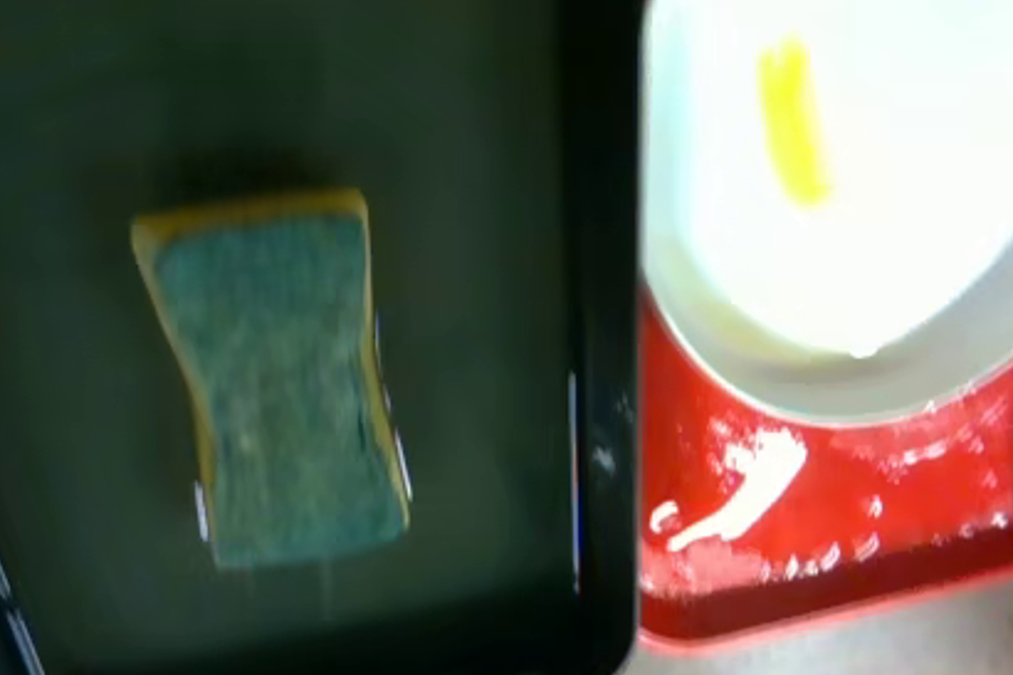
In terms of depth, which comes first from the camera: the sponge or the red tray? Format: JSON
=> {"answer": "sponge"}
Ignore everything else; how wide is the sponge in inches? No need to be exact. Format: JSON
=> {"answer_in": 2}
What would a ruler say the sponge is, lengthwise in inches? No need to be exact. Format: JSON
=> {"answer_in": 4}
